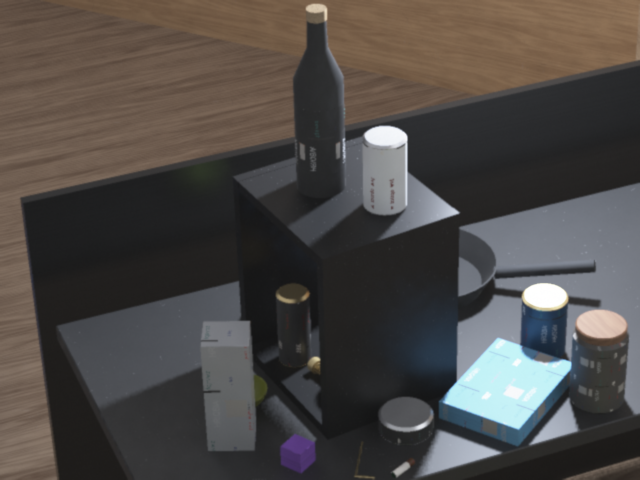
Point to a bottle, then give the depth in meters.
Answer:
[319, 113], 2.777 meters

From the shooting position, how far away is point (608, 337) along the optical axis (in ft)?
9.350

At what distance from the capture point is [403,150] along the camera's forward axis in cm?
275.8

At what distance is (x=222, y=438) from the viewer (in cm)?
286.0

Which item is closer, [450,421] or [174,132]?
[450,421]

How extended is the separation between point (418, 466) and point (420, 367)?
170mm

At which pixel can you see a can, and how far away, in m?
(405, 421), 2.868 m

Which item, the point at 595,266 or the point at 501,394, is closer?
the point at 501,394

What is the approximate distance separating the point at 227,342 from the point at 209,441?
0.601 ft

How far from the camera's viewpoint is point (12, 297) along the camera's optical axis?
462.2cm

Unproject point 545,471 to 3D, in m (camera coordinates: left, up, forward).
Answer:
(-0.477, -0.490, 3.951)

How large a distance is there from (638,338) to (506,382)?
283 mm

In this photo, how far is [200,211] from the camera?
129.28 inches

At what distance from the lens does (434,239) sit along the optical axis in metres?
2.807

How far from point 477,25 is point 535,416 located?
8.507ft

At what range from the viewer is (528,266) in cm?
318.7

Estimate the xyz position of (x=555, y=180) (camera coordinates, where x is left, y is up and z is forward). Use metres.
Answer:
(-0.449, 0.113, 3.561)

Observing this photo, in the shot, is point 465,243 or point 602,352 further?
point 465,243

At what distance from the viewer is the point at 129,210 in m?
3.226
